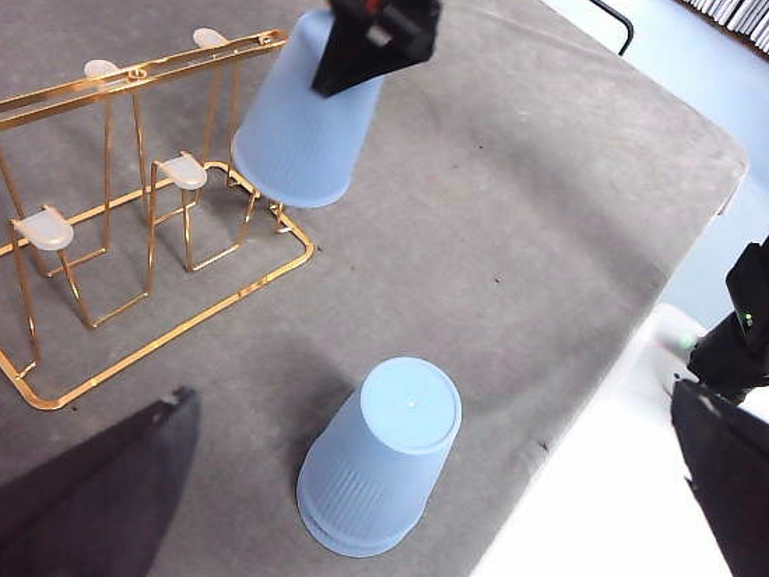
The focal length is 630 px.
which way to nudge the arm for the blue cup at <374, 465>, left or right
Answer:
Left
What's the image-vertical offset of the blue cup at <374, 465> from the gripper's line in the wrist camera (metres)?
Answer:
0.155 metres down
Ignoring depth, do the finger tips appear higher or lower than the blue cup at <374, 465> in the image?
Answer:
Higher
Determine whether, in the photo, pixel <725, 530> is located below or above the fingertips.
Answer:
Below
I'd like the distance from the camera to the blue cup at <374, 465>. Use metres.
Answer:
0.338 metres
